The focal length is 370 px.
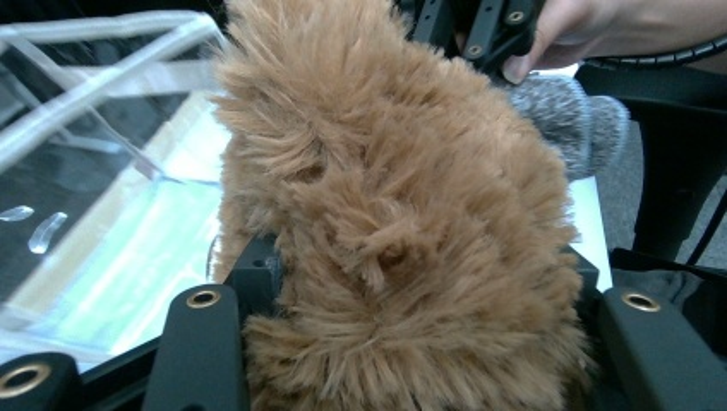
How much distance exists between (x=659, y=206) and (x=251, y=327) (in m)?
0.558

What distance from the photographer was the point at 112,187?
437mm

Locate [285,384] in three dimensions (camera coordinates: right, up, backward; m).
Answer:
(-0.015, -0.034, -0.071)

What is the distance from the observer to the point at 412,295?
0.245ft

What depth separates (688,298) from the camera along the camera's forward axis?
0.373 meters

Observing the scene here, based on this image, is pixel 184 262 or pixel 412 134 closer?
pixel 412 134

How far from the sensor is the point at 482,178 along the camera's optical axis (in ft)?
0.262

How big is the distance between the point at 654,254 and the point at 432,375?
60.8 cm

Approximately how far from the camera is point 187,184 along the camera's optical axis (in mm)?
449

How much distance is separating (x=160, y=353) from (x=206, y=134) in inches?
19.37

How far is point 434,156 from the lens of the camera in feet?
0.271

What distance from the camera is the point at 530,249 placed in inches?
3.00

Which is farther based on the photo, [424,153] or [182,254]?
[182,254]

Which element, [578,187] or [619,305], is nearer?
[619,305]

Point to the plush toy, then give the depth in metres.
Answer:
(395,232), 0.077 metres

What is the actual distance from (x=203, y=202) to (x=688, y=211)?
0.592 m

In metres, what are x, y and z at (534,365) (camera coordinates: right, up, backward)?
(0.033, -0.031, -0.071)

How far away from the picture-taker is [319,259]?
7.9 centimetres
